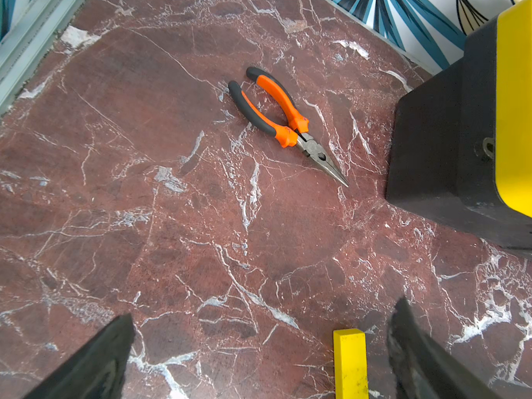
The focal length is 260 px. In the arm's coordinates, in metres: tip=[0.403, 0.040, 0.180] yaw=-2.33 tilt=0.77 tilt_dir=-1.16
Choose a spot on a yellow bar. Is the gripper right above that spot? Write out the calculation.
Yellow bar: pixel (351, 365)
Going straight down, the gripper lands at: (198, 274)
Offset right in the image ≈ 0.150 m
Offset up in the image ≈ -0.084 m
Image right, in the arm's axes = (cos(yaw), sin(yaw)) = (cos(-2.33), sin(-2.33)) = (-0.688, -0.725)
Image up, in the arm's axes = (-sin(yaw), cos(yaw)) = (0.725, -0.688)
Move = offset right * image right + offset up * image up = 0.150 * (-0.688, -0.725) + (-0.084) * (0.725, -0.688) = (-0.164, -0.051) m
Goal = tip + move = (0.403, 0.040) + (-0.164, -0.051) = (0.239, -0.011) m
Distance to move = sqrt((-0.164)^2 + (-0.051)^2) = 0.172 m
Lined up (within 0.02 m)? 0.172 >= 0.02, so no
